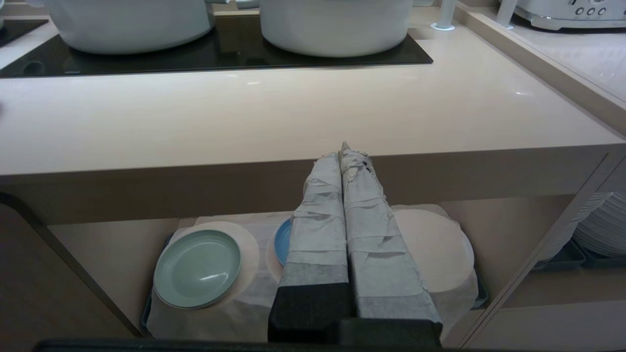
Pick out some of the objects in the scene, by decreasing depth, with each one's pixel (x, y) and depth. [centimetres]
- dark gray tray: [594, 260]; 81.0 cm
- dark gray tray: [571, 256]; 80.5 cm
- white plate: [248, 246]; 76.6 cm
- blue plate: [282, 235]; 76.6 cm
- white plate: [443, 254]; 75.2 cm
- dark gray tray: [482, 297]; 71.5 cm
- green plate: [194, 271]; 71.5 cm
- black induction cooktop: [235, 42]; 65.9 cm
- white pot: [105, 27]; 55.9 cm
- white pot: [328, 28]; 54.7 cm

